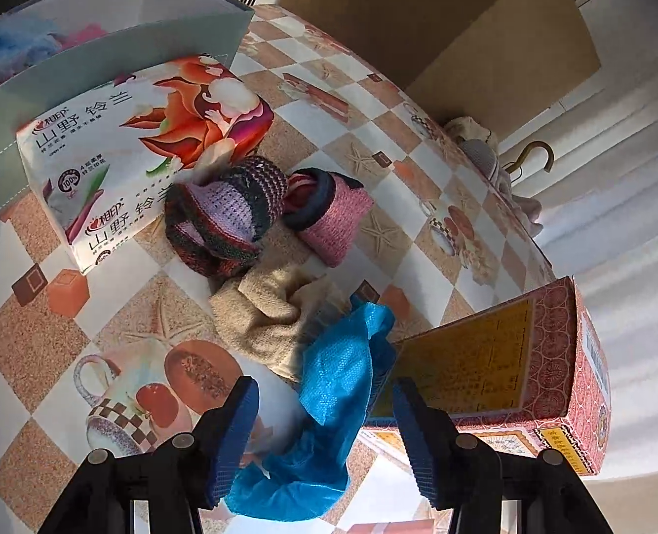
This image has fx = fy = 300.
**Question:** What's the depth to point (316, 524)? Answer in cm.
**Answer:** Point (316, 524) sits 14.5 cm from the camera.

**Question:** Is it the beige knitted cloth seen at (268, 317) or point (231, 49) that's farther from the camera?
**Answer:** Ranking the beige knitted cloth seen at (268, 317) and point (231, 49) by depth, the farther comes out as point (231, 49).

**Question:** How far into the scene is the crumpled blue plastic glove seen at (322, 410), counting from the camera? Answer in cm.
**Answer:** The crumpled blue plastic glove seen at (322, 410) appears at a camera distance of 15.1 cm.

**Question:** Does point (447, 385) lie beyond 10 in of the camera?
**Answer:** No

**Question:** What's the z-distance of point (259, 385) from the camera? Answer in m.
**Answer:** The camera sees point (259, 385) at a depth of 0.172 m.

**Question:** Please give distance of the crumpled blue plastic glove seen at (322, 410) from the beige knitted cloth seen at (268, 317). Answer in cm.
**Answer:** The actual distance between the crumpled blue plastic glove seen at (322, 410) and the beige knitted cloth seen at (268, 317) is close to 6.1 cm.

